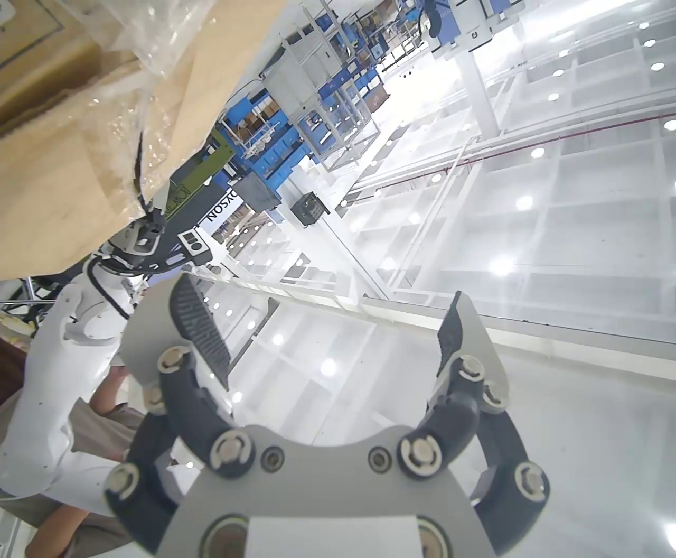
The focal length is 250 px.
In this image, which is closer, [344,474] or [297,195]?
[344,474]

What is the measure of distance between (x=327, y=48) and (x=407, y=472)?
4733 mm

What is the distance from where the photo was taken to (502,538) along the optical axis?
0.050 metres

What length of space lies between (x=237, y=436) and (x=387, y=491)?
0.036 metres

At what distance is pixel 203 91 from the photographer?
185 millimetres

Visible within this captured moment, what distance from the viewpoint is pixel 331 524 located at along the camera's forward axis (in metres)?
0.047

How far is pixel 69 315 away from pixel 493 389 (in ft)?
1.710

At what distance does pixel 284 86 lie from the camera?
411.2 centimetres

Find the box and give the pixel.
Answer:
(57, 143)

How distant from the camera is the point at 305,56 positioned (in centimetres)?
350.7

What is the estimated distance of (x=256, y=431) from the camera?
0.204 feet

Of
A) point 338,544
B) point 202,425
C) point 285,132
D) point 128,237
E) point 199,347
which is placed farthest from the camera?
point 285,132

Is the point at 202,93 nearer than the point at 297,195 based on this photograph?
Yes

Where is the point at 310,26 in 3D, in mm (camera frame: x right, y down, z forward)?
(-262, -3694, 3409)

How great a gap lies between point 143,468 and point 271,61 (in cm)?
533.4

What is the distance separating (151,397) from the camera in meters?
0.077

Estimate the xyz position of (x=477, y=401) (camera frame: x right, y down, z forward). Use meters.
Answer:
(0.043, 0.034, 0.070)

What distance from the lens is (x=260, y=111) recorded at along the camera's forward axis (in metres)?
5.045
